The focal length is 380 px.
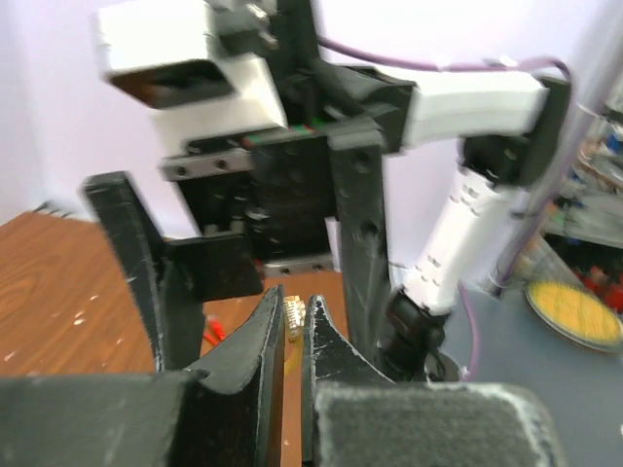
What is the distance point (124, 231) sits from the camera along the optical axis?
17.1 centimetres

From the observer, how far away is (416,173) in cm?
77.3

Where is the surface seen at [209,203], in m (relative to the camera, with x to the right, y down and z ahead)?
(-0.058, -0.018, 0.203)

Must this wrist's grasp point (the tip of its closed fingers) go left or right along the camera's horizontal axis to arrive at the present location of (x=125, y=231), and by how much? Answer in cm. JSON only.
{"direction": "left", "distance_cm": 7.9}

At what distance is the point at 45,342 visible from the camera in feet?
1.76

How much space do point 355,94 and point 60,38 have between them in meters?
0.71

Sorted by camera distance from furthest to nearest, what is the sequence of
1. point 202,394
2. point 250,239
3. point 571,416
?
point 571,416, point 250,239, point 202,394

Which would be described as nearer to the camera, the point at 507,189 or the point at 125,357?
the point at 507,189

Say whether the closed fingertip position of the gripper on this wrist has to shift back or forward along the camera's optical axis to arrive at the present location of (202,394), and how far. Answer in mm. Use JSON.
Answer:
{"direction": "back", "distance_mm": 109}

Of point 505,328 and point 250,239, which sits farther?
point 505,328

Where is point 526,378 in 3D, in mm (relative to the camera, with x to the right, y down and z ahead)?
(358, 244, 645)

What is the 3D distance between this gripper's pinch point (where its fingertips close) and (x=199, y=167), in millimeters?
81

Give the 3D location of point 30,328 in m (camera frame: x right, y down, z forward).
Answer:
(-0.421, 0.135, 0.549)

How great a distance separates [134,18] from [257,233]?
0.11 meters

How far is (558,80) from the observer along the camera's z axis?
375 millimetres

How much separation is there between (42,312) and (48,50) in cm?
48.6

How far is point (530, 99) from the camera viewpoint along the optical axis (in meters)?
0.38

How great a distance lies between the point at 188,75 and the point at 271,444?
12.8 cm

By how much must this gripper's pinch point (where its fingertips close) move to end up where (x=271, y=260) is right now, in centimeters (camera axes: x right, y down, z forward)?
(-2.0, -1.0, 7.9)

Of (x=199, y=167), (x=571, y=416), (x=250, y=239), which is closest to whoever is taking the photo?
(x=199, y=167)

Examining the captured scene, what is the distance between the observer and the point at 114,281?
0.67 metres

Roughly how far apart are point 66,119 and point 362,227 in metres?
0.83

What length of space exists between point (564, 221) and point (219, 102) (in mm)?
1379

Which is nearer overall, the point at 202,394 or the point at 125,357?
the point at 202,394

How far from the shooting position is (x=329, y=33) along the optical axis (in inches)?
25.29

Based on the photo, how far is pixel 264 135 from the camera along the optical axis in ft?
0.56

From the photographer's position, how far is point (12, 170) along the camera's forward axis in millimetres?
739
